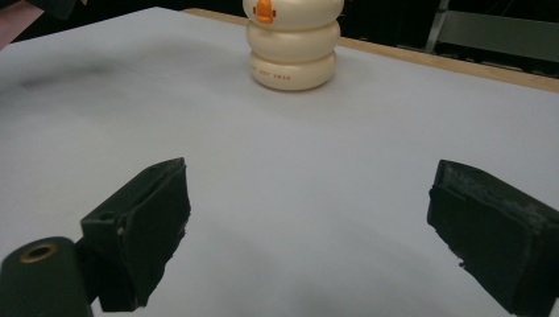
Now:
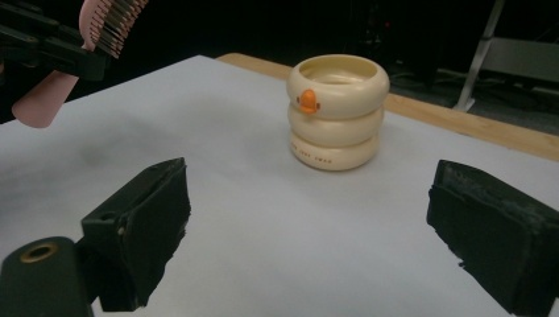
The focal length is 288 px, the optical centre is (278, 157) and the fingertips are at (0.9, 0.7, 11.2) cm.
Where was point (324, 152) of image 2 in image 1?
[283, 69]
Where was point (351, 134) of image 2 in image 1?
[309, 47]
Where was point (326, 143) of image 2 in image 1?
[284, 58]
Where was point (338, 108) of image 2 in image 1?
[294, 17]
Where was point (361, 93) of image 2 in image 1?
[316, 1]
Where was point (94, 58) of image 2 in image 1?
out of view
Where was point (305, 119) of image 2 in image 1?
[262, 34]
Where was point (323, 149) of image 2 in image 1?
[282, 66]
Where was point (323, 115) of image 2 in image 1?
[280, 26]
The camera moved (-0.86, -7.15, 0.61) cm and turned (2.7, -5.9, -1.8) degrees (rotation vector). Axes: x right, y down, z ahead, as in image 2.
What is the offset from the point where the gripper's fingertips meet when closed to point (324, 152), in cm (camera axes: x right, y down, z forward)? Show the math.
Match in image 1: (283, 69)
Lens distortion: small
Corrected for the turn = (283, 69) rotated by (-2.7, 5.9, 1.8) degrees = (315, 84)
Shift in y = 84 - 152 = -68 px
Pixels from centre = 84 - 157 = -73 px
Depth = (focal length · move down - pixels from centre · move ahead) / shift = (288 · (-7.15) - (-73) · 0.61) / (-68) = (-2059.2 - (-44.53)) / (-68) = -2014.67 / (-68) = 29.6 cm
Right of the camera = (x - centre x) · depth / focal length = (324 - 278) · 29.6 / 288 = 4.7 cm
Down from the camera = (y - centre y) · depth / focal length = (152 - 157) · 29.6 / 288 = -0.5 cm
From the fingertips = (right, down, depth) - fingertips = (4.7, -0.5, 29.6) - (0.9, 0.7, 11.2) = (3.8, -1.2, 18.4) cm
Between the fingers? no
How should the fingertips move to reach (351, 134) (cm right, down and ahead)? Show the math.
Match in image 1: (309, 47)
Lens distortion: small
Corrected for the turn = (309, 47) rotated by (-2.7, 5.9, 1.8) degrees = (342, 62)
Shift in y = 62 - 134 = -72 px
Pixels from centre = 62 - 157 = -95 px
Depth = (focal length · move down - pixels from centre · move ahead) / shift = (288 · (-7.15) - (-95) · 0.61) / (-72) = (-2059.2 - (-57.95)) / (-72) = -2001.25 / (-72) = 27.8 cm
Right of the camera = (x - centre x) · depth / focal length = (351 - 278) · 27.8 / 288 = 7.0 cm
Down from the camera = (y - centre y) · depth / focal length = (134 - 157) · 27.8 / 288 = -2.2 cm
From the fingertips = (right, down, depth) - fingertips = (7.0, -2.2, 27.8) - (0.9, 0.7, 11.2) = (6.1, -2.9, 16.6) cm
Between the fingers? no
